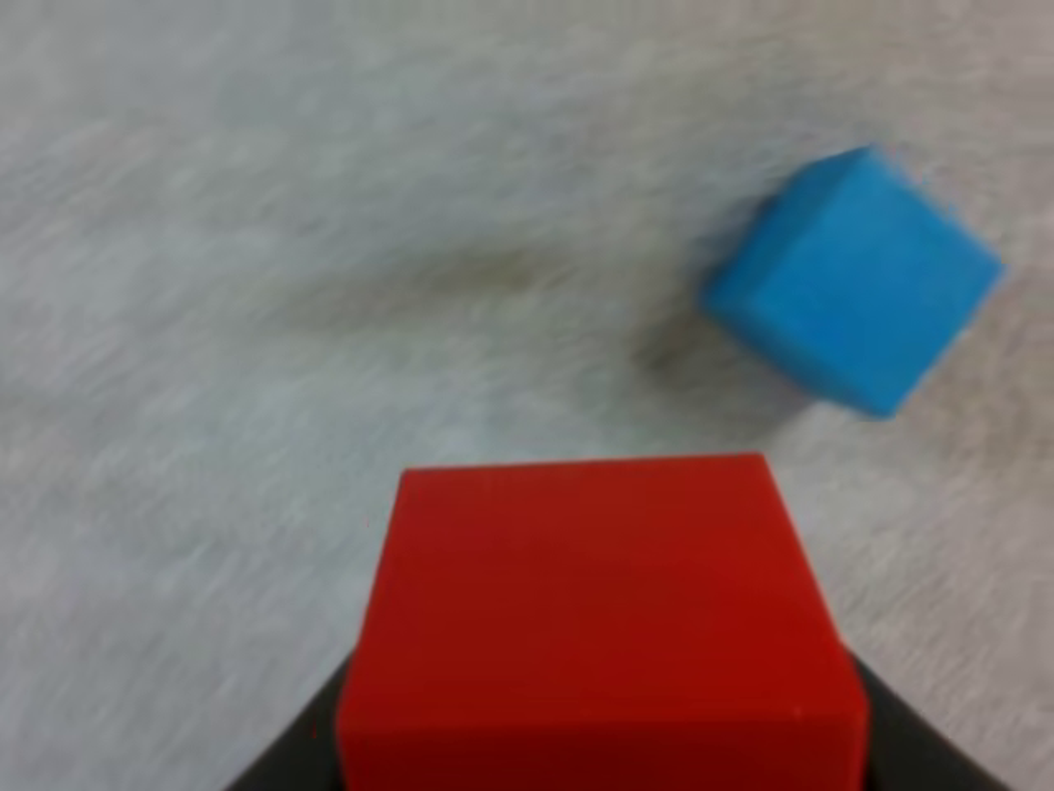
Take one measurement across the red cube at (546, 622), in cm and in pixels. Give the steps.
Actual span ≈ 4.2 cm
Endpoints: (364, 622), (832, 622)
Span in the image = 832 - 364 = 468 px
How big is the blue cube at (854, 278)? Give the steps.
Actual span ≈ 4.6 cm
Endpoints: (781, 368), (922, 195)
Span in the image = √((922 - 781)² + (368 - 195)²) = 223 px
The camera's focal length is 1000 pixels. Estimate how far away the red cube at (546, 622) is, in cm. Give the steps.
Distance = focal length · actual span / span in the image = 1000 · 4.2 / 468 = 9.0 cm
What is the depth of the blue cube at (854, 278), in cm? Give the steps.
Distance = focal length · actual span / span in the image = 1000 · 4.6 / 223 = 20.6 cm
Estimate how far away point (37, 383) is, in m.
0.220
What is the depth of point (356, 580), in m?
0.237
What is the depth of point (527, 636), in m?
0.089
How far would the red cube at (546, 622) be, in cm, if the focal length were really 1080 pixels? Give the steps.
Distance = focal length · actual span / span in the image = 1080 · 4.2 / 468 = 9.7 cm
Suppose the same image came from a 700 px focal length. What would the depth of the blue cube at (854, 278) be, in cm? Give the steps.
Distance = focal length · actual span / span in the image = 700 · 4.6 / 223 = 14.4 cm
